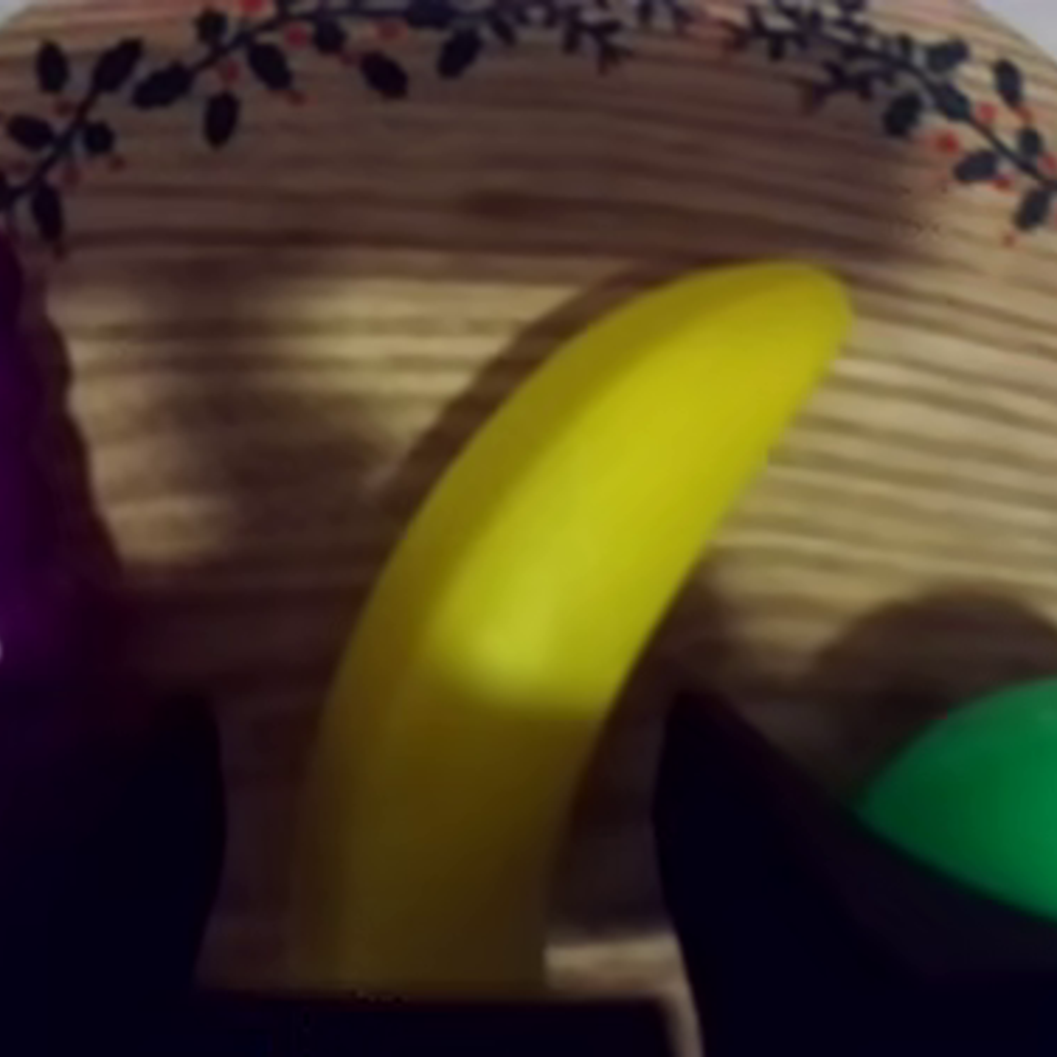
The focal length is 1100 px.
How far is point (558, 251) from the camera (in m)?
0.142
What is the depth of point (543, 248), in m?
0.141
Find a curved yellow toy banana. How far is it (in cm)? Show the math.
Location: (549, 619)
Edge pixels: (401, 542), (640, 655)
Span in the image = √((640 - 401)² + (655 - 542)²) = 264 px
Actual span ≈ 3.0 cm
Depth = focal length × actual span / span in the image = 1100 × 3.0 / 264 = 12.5 cm
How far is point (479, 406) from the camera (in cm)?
14.6
